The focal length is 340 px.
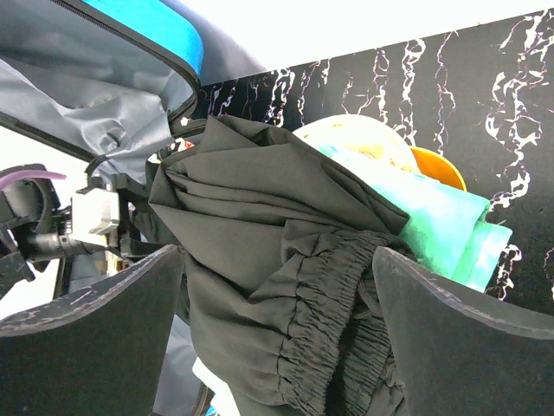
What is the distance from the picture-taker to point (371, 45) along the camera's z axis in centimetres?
48.8

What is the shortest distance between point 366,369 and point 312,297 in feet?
0.192

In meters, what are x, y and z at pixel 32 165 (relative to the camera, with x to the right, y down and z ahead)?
(-0.284, -0.053, 0.384)

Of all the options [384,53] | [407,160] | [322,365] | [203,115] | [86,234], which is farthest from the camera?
[203,115]

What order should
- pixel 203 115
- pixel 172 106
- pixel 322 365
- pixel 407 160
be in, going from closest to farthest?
pixel 322 365 → pixel 407 160 → pixel 172 106 → pixel 203 115

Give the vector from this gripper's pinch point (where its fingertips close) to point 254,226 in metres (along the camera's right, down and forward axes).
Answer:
(-0.019, -0.008, 0.112)

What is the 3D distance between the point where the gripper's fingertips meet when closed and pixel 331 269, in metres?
0.082

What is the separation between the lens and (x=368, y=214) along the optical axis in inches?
9.90

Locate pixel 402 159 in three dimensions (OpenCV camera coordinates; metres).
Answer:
(0.109, -0.047, 0.304)

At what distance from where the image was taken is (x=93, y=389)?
79 millimetres

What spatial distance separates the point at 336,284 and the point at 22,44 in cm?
61.9

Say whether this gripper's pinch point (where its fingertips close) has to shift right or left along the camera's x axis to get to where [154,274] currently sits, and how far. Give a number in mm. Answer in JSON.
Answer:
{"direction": "left", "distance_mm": 42}

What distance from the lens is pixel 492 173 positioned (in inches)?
14.72

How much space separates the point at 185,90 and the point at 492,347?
0.516 m

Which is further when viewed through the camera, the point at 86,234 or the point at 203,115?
the point at 203,115

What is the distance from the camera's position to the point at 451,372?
0.083m

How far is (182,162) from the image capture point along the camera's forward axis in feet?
0.976

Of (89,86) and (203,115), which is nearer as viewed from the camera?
(89,86)

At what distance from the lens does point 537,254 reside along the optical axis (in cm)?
33.8

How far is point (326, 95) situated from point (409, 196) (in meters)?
0.315

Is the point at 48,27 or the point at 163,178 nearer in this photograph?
the point at 163,178

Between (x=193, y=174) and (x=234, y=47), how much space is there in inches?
13.89

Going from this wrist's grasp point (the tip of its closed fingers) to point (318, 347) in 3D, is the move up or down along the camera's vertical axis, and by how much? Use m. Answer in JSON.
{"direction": "down", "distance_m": 0.068}

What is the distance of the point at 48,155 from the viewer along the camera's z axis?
66.9cm

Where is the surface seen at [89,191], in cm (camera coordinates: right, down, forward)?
(-20.0, -2.2, 35.2)

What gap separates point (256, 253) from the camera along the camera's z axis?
259mm

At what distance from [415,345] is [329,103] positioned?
18.14 inches
